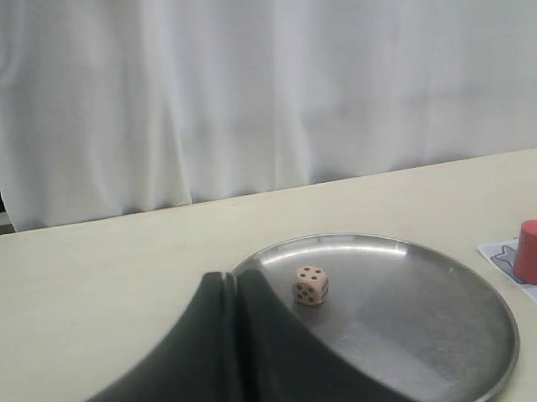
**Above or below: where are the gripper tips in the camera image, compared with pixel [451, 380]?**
The gripper tips appear above pixel [451, 380] in the camera image.

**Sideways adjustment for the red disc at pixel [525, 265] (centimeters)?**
28.3 cm right, roughly.

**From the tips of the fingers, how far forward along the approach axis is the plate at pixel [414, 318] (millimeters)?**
Roughly 253 mm.

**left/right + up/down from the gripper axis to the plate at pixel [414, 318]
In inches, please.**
It's 6.3 in right and 6.7 in down in the gripper's frame.

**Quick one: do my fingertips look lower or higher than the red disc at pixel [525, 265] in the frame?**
In the frame, the fingertips appear lower than the red disc at pixel [525, 265].

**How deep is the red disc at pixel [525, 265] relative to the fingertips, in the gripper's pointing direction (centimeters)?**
Around 30.7 cm to go.

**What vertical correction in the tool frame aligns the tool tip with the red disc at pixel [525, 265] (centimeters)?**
Move the gripper 14.7 cm down.

